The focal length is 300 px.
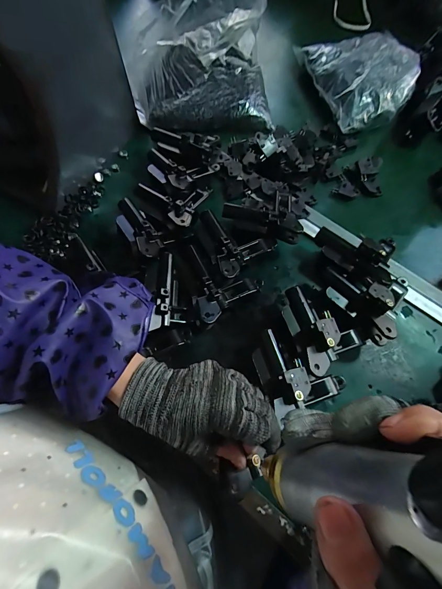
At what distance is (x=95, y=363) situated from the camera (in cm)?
22.7

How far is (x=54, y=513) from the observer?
176mm

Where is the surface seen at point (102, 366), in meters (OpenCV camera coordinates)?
(-0.088, 0.054, 0.226)

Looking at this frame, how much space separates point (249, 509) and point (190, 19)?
0.57 metres

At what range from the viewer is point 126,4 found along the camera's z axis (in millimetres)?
655

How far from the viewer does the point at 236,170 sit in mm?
427

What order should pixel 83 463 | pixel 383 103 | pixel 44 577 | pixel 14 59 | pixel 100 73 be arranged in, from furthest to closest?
pixel 383 103, pixel 100 73, pixel 14 59, pixel 83 463, pixel 44 577

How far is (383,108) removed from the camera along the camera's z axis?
1.480ft

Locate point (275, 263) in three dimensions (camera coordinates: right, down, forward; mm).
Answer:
(68, -38, 377)

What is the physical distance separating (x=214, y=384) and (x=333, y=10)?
753mm

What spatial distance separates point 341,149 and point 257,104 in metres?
0.14

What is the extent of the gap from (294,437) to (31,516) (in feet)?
0.49

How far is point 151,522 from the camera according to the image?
0.22m

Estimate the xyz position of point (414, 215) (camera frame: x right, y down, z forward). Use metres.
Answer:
(0.272, -0.111, 0.428)

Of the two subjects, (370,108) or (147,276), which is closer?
(147,276)

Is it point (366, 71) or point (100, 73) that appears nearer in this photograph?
point (100, 73)

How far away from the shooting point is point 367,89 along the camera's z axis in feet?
1.49

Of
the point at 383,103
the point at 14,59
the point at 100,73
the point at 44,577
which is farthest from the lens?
the point at 383,103

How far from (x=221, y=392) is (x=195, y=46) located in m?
0.42

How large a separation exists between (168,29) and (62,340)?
414 millimetres

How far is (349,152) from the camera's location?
460 millimetres

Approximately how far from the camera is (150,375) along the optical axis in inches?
9.62

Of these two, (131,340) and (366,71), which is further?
(366,71)
